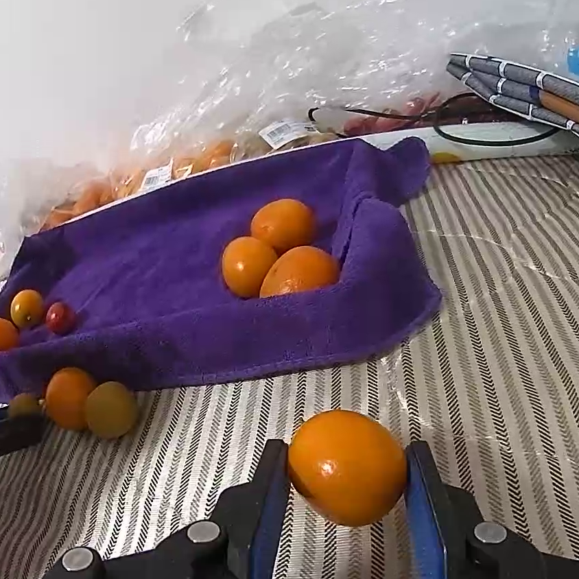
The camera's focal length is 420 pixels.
breadth of the orange at 347,465: 1.3 in
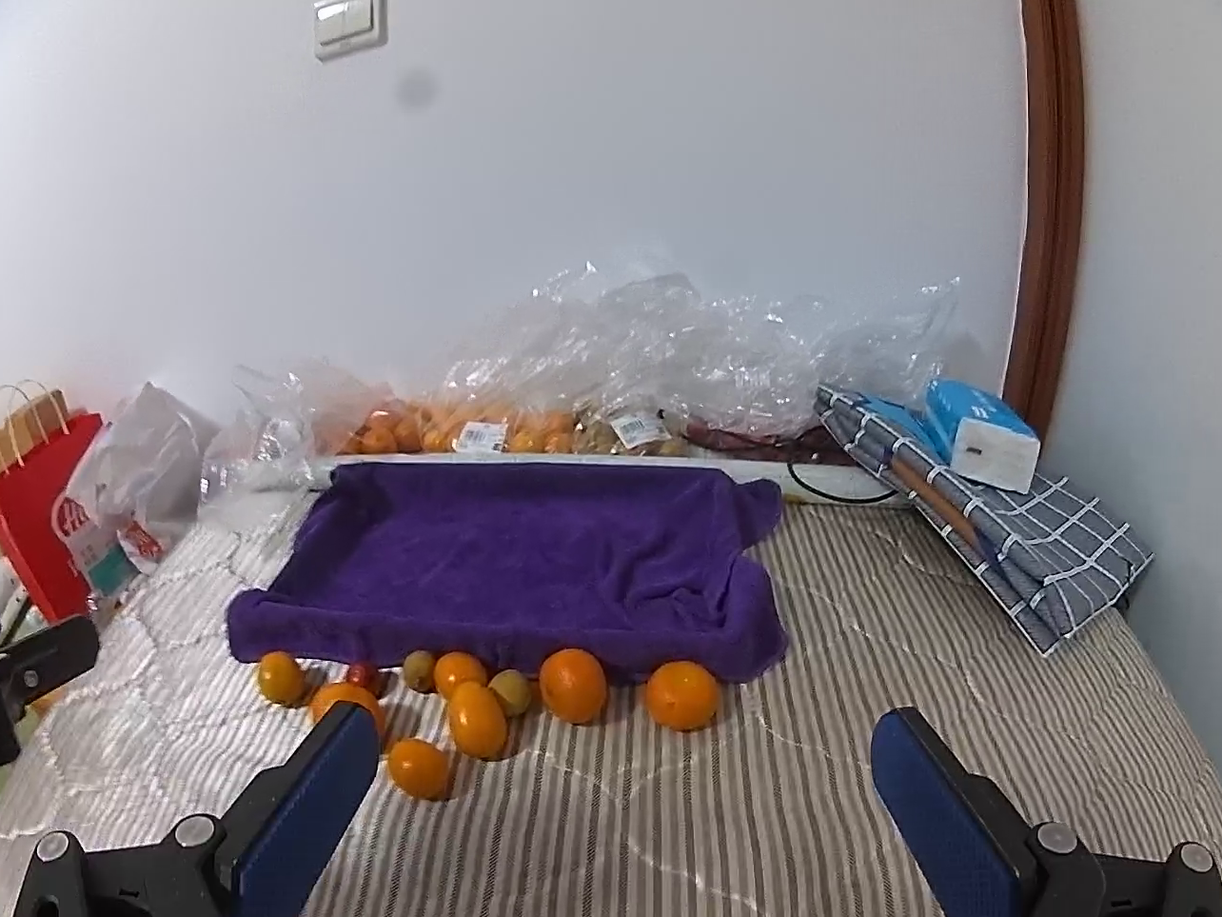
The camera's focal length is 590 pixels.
breadth of the round orange at 572,682: 1.5 in
